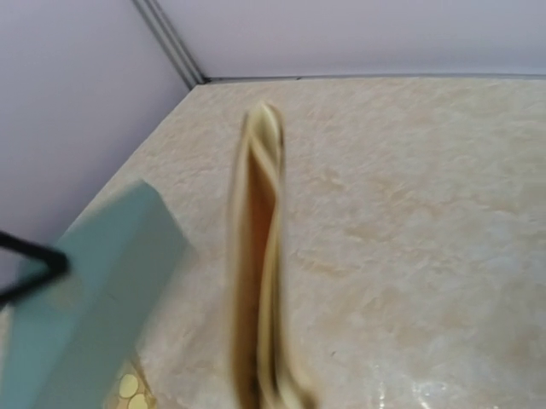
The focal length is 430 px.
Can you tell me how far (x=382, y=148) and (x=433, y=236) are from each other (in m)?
0.153

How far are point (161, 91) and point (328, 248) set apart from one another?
60.4 centimetres

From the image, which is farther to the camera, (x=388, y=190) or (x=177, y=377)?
(x=388, y=190)

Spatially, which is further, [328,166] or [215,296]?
[328,166]

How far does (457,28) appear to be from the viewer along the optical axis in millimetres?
524

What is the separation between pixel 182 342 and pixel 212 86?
566mm

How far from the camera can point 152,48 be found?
85.9 centimetres

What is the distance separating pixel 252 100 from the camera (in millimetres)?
742

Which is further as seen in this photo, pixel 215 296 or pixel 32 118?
pixel 32 118

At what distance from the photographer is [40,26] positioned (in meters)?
0.676

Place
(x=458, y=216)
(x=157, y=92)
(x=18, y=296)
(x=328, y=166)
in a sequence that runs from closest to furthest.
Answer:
(x=18, y=296)
(x=458, y=216)
(x=328, y=166)
(x=157, y=92)

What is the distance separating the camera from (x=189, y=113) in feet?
2.687

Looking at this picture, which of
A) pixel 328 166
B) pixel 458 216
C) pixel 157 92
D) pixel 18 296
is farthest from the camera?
pixel 157 92

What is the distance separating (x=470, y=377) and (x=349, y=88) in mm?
458

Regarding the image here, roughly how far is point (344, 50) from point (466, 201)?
13.95 inches

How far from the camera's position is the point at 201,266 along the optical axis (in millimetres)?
517

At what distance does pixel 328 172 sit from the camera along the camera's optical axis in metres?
0.532

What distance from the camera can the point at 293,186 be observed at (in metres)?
0.543

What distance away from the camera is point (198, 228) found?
0.568 m

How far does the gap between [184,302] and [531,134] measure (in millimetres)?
433

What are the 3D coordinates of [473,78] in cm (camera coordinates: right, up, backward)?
(27.2, 16.7, -53.3)

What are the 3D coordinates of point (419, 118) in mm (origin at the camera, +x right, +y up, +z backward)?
(190, 108, -526)

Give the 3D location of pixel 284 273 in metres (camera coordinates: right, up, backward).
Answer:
(0.017, -0.072, -0.456)
